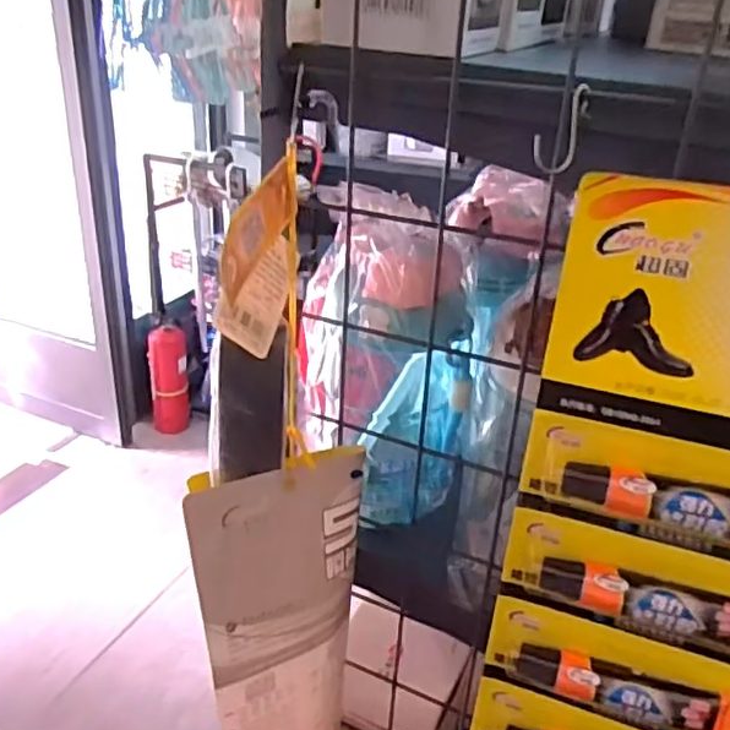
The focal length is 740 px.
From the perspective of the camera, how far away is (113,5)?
7.720 feet

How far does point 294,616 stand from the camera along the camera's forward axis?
42.6 centimetres

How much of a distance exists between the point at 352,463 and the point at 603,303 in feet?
0.60

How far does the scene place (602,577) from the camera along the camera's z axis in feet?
1.06

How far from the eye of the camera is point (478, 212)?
49.0cm

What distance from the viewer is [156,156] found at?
8.195 ft

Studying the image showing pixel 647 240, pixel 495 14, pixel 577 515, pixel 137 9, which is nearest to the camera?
pixel 647 240

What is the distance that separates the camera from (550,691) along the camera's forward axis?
347 millimetres

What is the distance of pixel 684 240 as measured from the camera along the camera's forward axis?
29.5 cm

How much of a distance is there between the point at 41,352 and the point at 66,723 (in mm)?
1293

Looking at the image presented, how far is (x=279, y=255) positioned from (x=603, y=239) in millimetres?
164

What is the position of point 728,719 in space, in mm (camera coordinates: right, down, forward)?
(160, 157, 326)

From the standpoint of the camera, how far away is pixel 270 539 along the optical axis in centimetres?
41.7

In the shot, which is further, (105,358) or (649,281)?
(105,358)

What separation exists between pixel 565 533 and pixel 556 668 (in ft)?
0.21

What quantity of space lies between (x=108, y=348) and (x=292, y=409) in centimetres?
227.4

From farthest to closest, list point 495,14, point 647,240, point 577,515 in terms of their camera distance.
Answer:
point 495,14, point 577,515, point 647,240

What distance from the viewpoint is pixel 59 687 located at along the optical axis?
71.32 inches

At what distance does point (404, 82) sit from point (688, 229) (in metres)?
0.15

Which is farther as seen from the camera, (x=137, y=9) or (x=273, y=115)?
(x=137, y=9)

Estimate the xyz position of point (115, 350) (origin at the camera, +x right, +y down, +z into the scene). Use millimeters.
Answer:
(-861, -48, 2548)

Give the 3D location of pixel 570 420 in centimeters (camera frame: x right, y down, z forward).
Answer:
(9.0, 2.5, 32.7)

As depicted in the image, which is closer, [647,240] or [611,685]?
[647,240]
